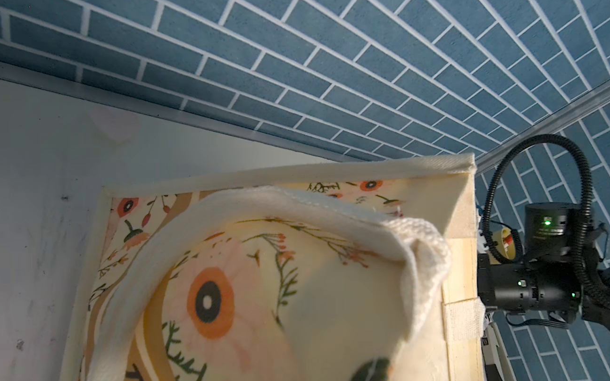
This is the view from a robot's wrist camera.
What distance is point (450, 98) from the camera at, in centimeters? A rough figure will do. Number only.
59
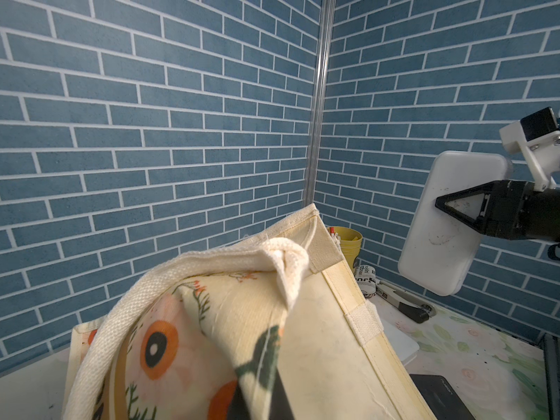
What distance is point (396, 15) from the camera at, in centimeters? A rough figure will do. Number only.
74
